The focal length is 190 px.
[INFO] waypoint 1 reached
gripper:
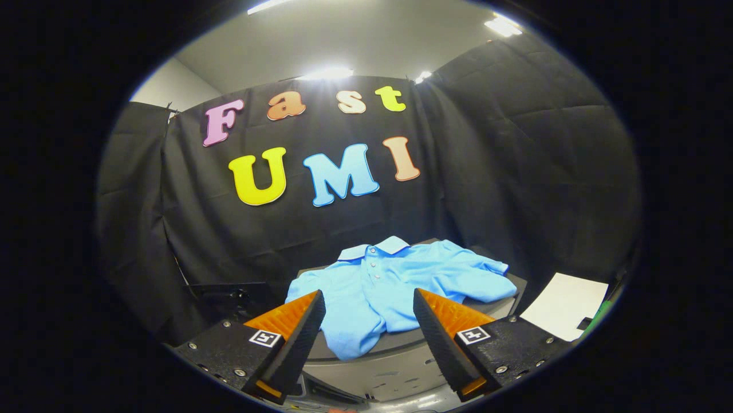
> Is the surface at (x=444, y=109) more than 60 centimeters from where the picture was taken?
Yes
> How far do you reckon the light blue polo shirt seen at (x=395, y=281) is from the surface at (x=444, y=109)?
Around 120.4 centimeters, point to point.
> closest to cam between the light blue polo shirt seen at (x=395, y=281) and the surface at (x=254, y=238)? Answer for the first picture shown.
The light blue polo shirt seen at (x=395, y=281) is the nearer one.
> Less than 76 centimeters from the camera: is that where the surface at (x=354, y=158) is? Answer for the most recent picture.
No
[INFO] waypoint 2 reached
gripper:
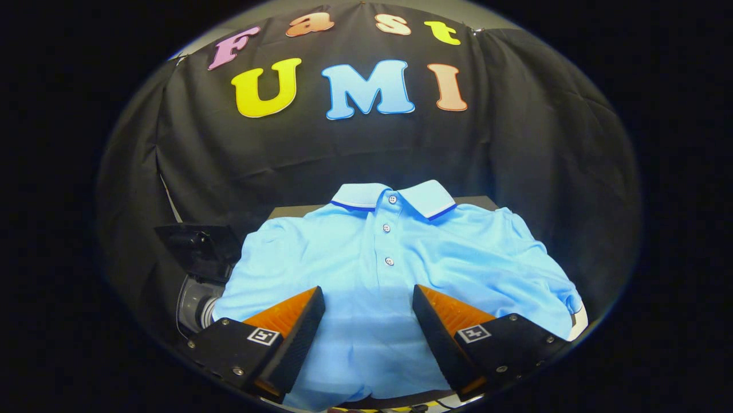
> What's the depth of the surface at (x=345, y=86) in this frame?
Approximately 56.7 centimeters.
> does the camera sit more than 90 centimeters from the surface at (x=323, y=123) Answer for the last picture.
No
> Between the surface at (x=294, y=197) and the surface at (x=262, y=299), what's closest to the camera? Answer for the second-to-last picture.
Looks like the surface at (x=262, y=299).
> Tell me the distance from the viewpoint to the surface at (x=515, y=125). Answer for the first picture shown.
60.7 centimeters from the camera.
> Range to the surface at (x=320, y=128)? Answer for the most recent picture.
64.7 centimeters, roughly.
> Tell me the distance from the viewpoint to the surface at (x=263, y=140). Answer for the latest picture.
61.8 centimeters, roughly.
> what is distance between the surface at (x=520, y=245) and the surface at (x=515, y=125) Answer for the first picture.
Estimated: 70.1 centimeters.
